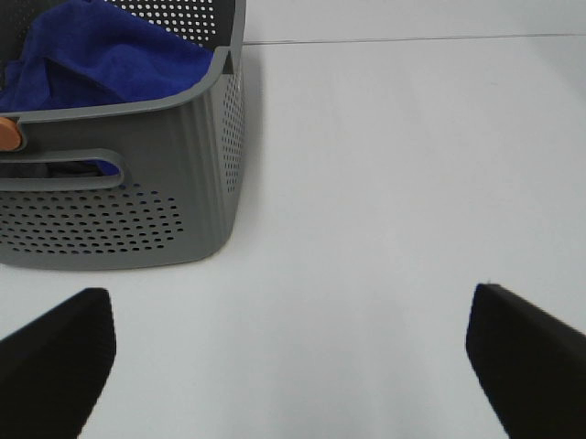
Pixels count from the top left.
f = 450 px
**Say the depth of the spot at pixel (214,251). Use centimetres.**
It's roughly 42.5cm from the lens.

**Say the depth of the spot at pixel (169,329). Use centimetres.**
It's roughly 38.0cm from the lens.

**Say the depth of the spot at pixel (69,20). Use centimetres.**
It's roughly 45.7cm from the lens.

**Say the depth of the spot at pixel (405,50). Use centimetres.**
It's roughly 68.4cm from the lens.

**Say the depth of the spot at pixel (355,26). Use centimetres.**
It's roughly 73.1cm from the lens.

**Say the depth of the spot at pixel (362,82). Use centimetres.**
It's roughly 62.7cm from the lens.

